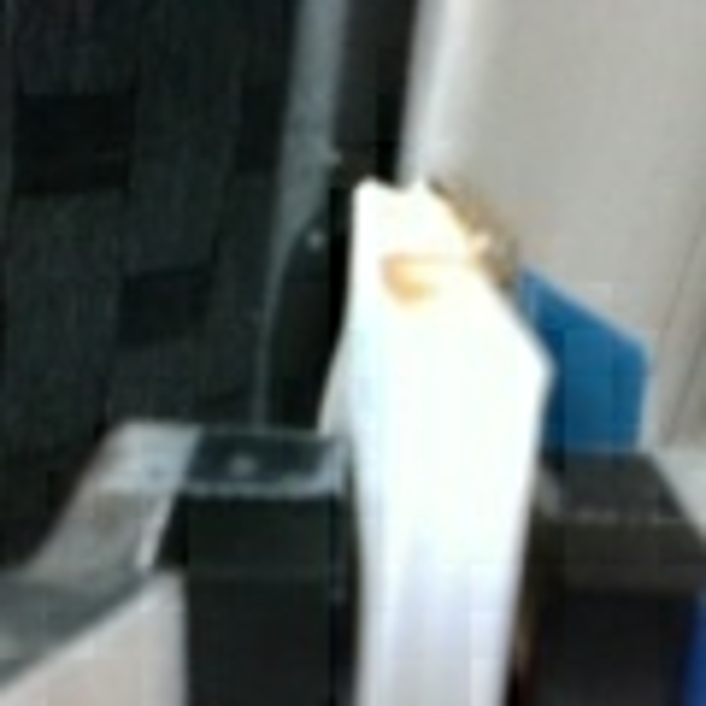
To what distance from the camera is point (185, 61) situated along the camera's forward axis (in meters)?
0.26

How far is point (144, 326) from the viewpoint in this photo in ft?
0.99

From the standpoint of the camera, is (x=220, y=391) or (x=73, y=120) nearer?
(x=73, y=120)

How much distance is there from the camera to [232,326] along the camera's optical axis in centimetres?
33.3

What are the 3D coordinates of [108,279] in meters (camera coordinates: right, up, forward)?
(-0.086, 0.032, 0.283)

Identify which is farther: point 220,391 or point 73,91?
point 220,391

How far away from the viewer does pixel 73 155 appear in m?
0.25

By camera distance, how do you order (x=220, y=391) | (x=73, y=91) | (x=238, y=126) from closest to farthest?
(x=73, y=91), (x=238, y=126), (x=220, y=391)

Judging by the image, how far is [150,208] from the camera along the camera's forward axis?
27.8 centimetres

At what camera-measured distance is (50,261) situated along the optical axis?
265mm

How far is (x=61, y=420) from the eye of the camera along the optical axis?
303 mm

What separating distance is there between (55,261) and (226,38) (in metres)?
0.08

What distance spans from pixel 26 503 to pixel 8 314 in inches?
3.17

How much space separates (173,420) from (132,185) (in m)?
0.10

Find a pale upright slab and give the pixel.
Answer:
(444, 444)

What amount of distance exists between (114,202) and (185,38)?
5.2 centimetres

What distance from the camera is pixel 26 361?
0.913ft

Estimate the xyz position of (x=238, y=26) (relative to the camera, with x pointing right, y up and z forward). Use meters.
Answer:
(-0.042, 0.104, 0.264)
